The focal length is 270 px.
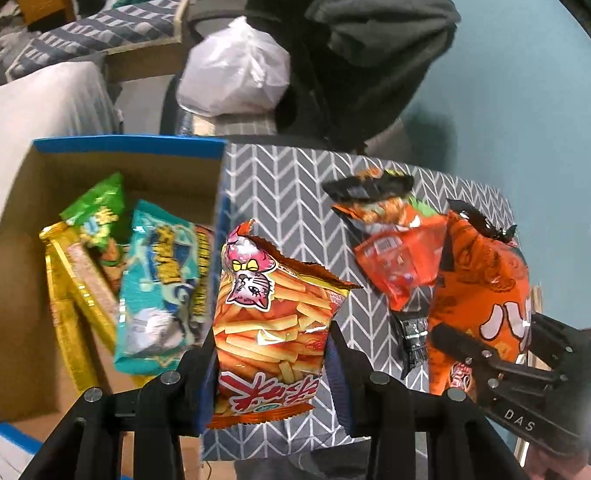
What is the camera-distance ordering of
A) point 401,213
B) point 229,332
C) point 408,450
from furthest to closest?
point 401,213 > point 229,332 > point 408,450

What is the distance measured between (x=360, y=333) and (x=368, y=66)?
0.46 meters

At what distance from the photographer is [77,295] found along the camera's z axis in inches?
7.35

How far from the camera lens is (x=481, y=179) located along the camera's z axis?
573 millimetres

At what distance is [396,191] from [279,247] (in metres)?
0.15

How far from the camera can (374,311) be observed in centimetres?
30.6

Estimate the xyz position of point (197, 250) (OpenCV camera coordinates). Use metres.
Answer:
(-0.093, 0.009, 0.243)

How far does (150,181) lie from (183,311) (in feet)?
0.46

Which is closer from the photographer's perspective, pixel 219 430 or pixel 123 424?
pixel 123 424

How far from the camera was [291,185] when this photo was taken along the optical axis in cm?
32.8

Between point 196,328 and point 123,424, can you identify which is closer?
point 123,424

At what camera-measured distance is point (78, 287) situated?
0.18m

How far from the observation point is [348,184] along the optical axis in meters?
0.29

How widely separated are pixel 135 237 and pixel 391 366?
0.32 meters

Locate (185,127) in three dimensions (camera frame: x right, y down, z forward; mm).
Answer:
(-233, -251, 514)

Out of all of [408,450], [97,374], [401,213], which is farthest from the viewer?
[401,213]

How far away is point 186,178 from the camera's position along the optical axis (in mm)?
244

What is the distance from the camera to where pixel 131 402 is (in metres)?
0.06

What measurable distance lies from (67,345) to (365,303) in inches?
13.03

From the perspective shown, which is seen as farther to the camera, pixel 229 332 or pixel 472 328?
pixel 472 328

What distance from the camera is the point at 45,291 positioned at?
203 mm

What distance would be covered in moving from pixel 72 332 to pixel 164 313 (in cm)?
11.1

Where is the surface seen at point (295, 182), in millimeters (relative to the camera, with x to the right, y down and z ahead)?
(0, -72, 331)
